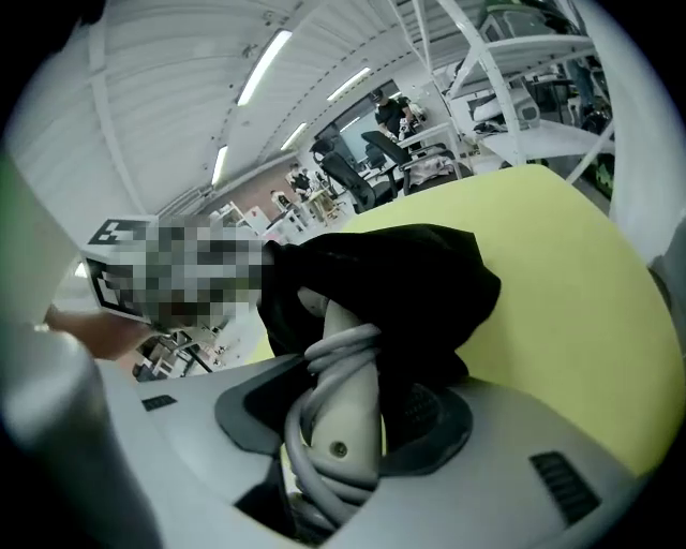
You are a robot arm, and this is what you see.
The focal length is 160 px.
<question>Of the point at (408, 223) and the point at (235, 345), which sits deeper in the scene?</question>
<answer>The point at (235, 345)</answer>
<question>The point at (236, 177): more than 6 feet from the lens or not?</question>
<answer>Yes</answer>
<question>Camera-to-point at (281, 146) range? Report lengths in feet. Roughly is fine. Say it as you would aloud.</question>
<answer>Thirteen feet</answer>
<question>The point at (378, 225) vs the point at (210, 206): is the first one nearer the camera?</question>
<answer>Yes</answer>
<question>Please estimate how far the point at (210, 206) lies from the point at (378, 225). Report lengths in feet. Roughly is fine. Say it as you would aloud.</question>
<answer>Seventeen feet</answer>
